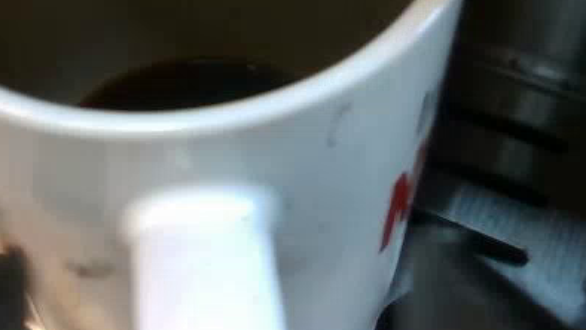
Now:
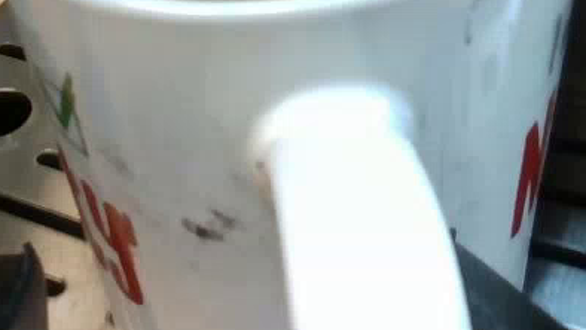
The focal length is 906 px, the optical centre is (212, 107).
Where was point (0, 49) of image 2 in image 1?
out of view
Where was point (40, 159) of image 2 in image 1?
out of view
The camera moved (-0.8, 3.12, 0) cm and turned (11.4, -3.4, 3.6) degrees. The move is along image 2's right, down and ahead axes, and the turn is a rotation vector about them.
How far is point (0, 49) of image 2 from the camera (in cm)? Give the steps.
Same point in image 1: out of view, so can't triangulate
Depth by eye: about 26.8 cm
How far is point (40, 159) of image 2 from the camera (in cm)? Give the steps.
Same point in image 1: out of view, so can't triangulate
Depth by eye: about 22.8 cm
